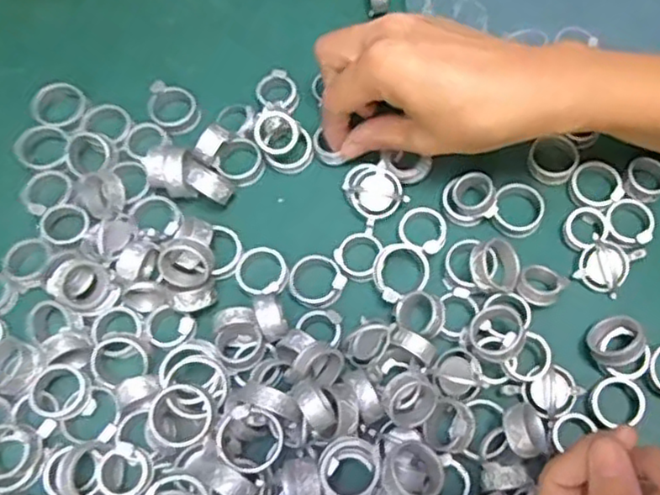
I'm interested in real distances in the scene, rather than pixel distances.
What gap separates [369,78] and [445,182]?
0.076m

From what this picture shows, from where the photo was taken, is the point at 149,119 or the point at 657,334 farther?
the point at 149,119

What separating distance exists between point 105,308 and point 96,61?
15.4 cm

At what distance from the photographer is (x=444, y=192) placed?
13.62 inches

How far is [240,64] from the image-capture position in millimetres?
399

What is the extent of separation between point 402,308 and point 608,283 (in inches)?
4.16

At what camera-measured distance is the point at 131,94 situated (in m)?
0.402

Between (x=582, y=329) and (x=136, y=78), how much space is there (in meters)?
0.286

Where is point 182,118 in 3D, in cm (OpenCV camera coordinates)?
(-7.8, -7.1, 38.6)

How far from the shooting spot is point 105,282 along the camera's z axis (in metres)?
0.349

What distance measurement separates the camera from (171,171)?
355mm

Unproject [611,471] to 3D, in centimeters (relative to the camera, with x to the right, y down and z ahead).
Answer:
(9.9, 7.9, 21.8)

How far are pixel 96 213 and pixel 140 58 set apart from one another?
4.00 inches

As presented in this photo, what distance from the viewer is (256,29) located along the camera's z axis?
0.408 metres

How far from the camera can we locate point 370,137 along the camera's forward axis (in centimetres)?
34.2

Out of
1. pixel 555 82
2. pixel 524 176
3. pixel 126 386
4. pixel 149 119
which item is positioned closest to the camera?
pixel 555 82

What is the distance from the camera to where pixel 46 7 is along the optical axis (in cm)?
43.5

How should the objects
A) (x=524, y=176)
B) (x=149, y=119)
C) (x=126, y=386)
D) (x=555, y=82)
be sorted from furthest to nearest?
(x=149, y=119) → (x=524, y=176) → (x=126, y=386) → (x=555, y=82)

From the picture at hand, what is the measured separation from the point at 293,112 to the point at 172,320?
0.431 feet

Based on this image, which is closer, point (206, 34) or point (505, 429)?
point (505, 429)

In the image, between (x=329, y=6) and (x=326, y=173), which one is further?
(x=329, y=6)

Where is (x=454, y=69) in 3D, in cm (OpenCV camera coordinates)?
(5.6, -7.9, 29.2)

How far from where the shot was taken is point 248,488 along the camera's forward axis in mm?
280
